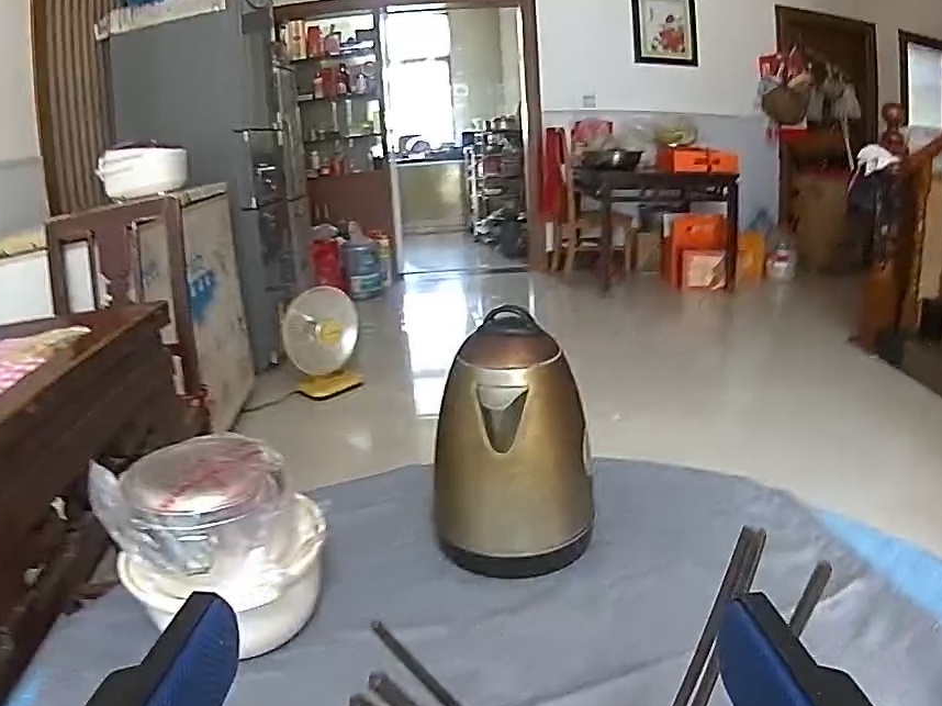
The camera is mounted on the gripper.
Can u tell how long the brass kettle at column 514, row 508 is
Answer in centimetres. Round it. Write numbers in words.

twenty-four centimetres

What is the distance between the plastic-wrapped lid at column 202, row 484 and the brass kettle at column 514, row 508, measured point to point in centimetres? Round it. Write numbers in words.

twenty-six centimetres

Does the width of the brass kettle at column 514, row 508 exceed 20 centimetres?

nope

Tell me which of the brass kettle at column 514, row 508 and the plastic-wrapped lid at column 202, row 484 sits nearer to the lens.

the plastic-wrapped lid

